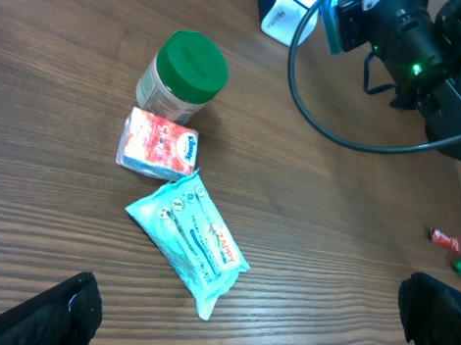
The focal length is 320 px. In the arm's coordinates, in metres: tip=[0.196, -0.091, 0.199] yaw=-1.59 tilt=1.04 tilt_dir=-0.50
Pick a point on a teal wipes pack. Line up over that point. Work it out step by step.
Teal wipes pack: at (177, 215)
Going straight down, the gripper lands at: (86, 305)
Offset right in the image ≈ 0.055 m
Offset up in the image ≈ 0.078 m
Image right, in the arm's axes = (cos(yaw), sin(yaw)) = (cos(-1.59), sin(-1.59)) = (-0.019, -1.000)
Image up, in the arm's axes = (-sin(yaw), cos(yaw)) = (1.000, -0.019)
Move = offset right × image right + offset up × image up = 0.055 × (-0.019, -1.000) + 0.078 × (1.000, -0.019) = (0.077, -0.056) m
New position = tip + move = (0.196, -0.091) + (0.077, -0.056) = (0.273, -0.147) m
Distance to move = √(0.077² + (-0.056)²) = 0.095 m
Lined up before the move (within 0.02 m)? 0.095 ≥ 0.02, so no
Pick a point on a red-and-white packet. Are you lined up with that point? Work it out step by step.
Red-and-white packet: at (157, 152)
Going straight down, the gripper lands at: (86, 305)
Offset right in the image ≈ 0.029 m
Offset up in the image ≈ 0.136 m
Image right, in the arm's axes = (cos(yaw), sin(yaw)) = (cos(-1.59), sin(-1.59)) = (-0.019, -1.000)
Image up, in the arm's axes = (-sin(yaw), cos(yaw)) = (1.000, -0.019)
Move = offset right × image right + offset up × image up = 0.029 × (-0.019, -1.000) + 0.136 × (1.000, -0.019) = (0.135, -0.032) m
New position = tip + move = (0.196, -0.091) + (0.135, -0.032) = (0.331, -0.123) m
Distance to move = √(0.135² + (-0.032)²) = 0.139 m
Lined up (within 0.02 m)? 0.139 ≥ 0.02, so no
